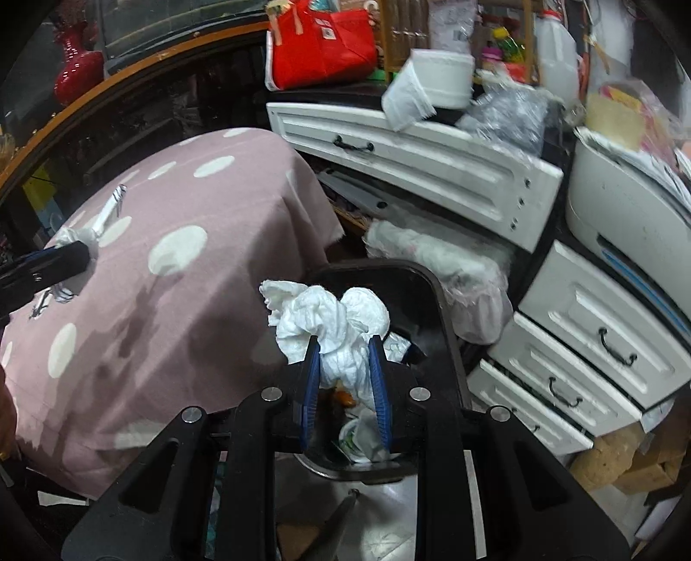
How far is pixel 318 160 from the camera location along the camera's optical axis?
87.2 centimetres

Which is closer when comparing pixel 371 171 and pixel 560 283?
pixel 560 283

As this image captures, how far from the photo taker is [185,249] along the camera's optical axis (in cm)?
20.9

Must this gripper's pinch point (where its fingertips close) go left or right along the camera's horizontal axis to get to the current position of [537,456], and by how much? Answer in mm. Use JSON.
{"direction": "right", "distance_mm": 48}

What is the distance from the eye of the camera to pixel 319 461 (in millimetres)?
239

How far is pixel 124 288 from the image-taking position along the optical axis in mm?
186

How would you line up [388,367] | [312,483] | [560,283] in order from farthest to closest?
[312,483] → [560,283] → [388,367]

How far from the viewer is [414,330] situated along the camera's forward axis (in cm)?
45.6

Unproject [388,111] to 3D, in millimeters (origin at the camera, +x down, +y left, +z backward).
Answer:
(-285, -69, -382)

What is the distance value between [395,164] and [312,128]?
258 millimetres

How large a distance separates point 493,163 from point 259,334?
1.215ft

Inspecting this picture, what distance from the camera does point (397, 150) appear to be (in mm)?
432

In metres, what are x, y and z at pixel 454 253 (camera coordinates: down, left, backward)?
(-0.050, -0.202, -0.474)

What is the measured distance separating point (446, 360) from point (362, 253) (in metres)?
0.45

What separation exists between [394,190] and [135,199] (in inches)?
25.07

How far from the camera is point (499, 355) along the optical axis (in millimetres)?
517

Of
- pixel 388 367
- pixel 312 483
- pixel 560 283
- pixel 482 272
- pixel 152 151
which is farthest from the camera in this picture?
pixel 152 151

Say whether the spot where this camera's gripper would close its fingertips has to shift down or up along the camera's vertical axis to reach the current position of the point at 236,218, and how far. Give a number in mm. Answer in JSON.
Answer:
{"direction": "up", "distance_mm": 94}

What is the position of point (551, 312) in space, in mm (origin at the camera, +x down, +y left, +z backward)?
(59, -362, -367)

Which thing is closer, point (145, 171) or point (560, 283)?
point (560, 283)

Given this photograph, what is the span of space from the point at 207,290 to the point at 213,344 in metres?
0.04

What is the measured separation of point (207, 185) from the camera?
29.5 centimetres

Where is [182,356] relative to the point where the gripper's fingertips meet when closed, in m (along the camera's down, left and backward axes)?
(0.015, 0.110, -0.016)

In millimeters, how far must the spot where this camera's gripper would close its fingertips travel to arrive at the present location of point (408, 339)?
393

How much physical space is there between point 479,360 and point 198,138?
35.88 inches

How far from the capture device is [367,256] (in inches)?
25.78

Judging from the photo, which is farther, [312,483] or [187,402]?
[312,483]
